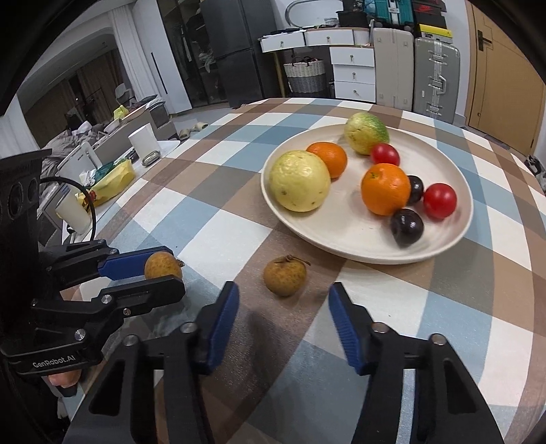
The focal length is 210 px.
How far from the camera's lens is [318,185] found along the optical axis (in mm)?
144

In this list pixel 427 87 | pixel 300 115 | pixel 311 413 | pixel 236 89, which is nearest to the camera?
pixel 311 413

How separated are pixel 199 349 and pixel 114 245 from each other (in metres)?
0.239

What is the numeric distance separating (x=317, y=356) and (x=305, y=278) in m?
0.049

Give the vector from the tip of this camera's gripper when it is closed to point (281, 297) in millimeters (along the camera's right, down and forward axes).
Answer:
(-3, 4, 6)

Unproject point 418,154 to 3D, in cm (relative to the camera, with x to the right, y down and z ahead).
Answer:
(15.5, -9.5, 19.1)

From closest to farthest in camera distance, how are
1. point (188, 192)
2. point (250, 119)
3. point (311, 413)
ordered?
1. point (311, 413)
2. point (188, 192)
3. point (250, 119)

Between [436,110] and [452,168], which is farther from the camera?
[436,110]

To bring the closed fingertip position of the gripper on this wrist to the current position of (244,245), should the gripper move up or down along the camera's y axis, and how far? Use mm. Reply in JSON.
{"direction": "up", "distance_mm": 29}

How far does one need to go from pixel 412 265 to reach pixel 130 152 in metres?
1.077

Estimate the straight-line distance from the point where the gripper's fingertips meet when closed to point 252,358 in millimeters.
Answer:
46

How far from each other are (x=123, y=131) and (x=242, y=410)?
1355 millimetres

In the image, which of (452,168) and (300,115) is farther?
(300,115)

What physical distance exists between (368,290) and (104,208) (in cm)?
69.0

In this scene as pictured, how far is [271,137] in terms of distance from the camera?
0.290 m

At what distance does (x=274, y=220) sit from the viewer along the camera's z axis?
181 mm

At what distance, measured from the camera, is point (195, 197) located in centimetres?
22.7

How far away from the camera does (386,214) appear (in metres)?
0.147

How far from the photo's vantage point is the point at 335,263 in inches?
5.70

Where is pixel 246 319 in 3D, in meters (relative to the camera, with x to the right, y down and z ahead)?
(-0.024, 0.054, 0.130)

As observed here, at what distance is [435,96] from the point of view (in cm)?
92.0

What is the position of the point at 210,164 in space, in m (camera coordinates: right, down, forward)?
(-0.104, -0.102, 0.272)

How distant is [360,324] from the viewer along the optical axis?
7.8 centimetres

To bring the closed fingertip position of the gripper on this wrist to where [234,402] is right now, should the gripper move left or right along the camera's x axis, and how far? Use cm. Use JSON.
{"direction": "left", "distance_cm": 3.1}

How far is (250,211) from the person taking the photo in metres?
0.193

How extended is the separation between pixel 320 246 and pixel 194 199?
165mm

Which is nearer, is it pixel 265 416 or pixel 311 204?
pixel 265 416
